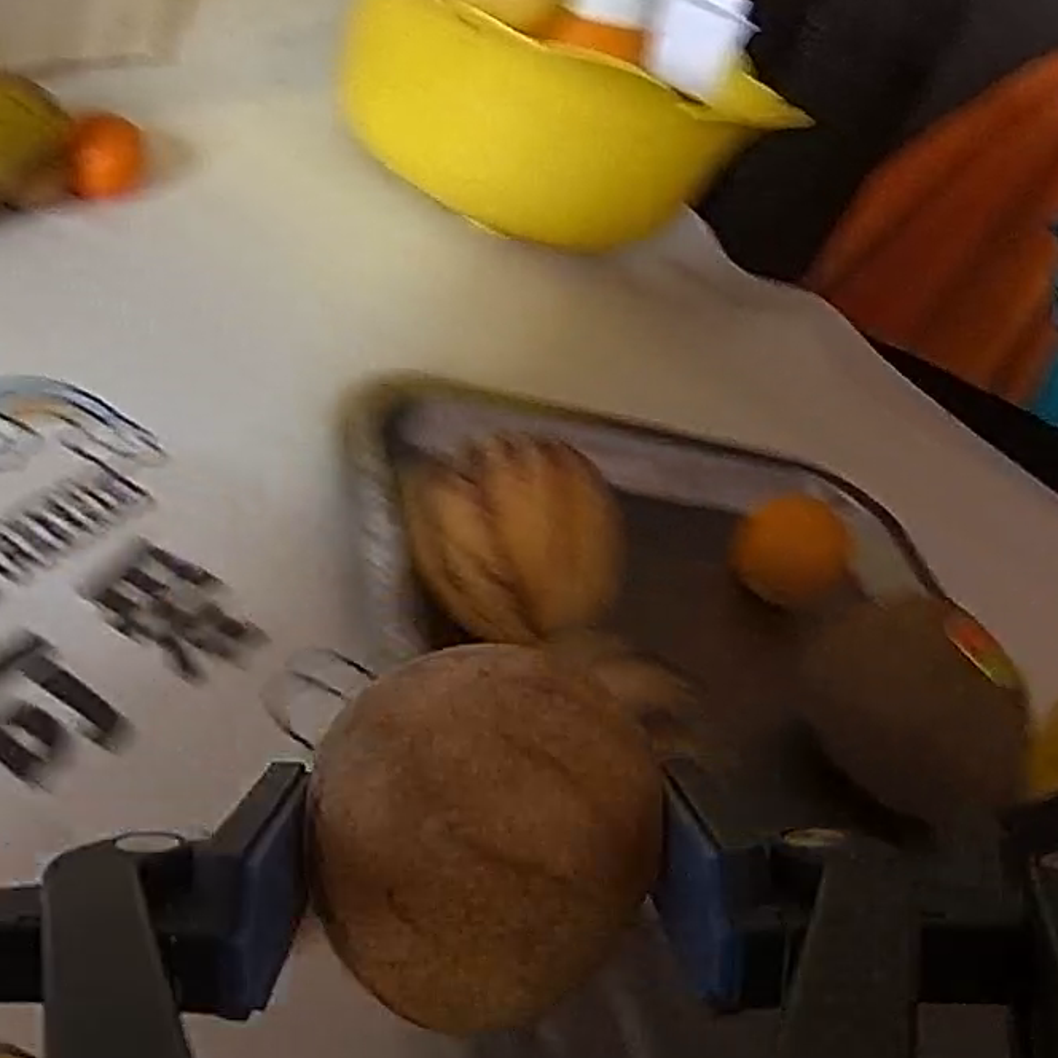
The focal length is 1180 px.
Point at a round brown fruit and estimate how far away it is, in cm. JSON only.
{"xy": [486, 843], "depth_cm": 12.7}
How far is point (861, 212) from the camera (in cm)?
83.1
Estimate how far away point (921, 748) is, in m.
0.275
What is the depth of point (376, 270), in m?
0.429
